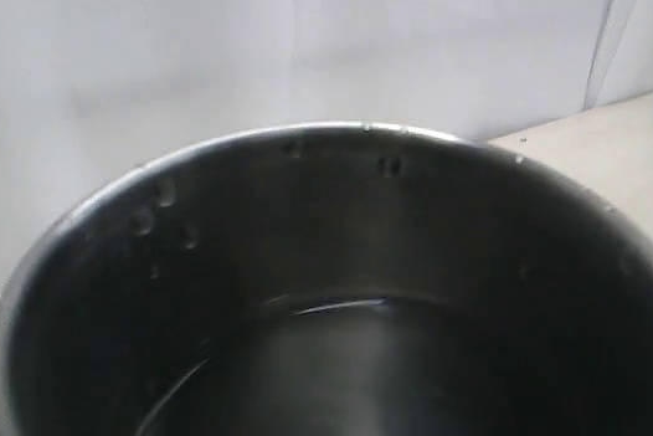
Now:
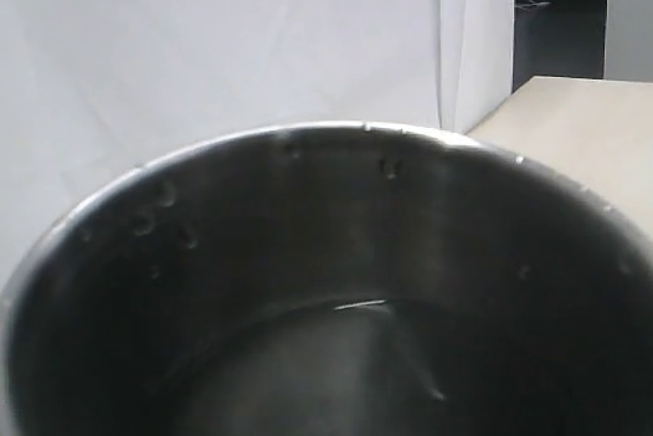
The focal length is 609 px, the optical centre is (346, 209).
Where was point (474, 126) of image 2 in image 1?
[619, 100]
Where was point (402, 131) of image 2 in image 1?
moved
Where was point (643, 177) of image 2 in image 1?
out of view
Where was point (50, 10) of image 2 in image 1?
out of view
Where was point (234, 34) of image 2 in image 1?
out of view
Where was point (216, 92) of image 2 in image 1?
out of view
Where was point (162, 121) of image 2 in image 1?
out of view
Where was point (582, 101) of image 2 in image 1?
out of view
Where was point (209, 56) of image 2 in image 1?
out of view
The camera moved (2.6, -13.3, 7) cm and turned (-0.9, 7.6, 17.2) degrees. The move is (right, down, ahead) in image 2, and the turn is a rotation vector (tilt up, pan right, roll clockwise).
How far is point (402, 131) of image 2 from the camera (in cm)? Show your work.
Match in image 1: it moved, so can't triangulate
Depth ≈ 11.8 cm
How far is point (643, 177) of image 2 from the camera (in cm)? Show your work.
Match in image 1: out of view, so can't triangulate
Depth ≈ 60.9 cm
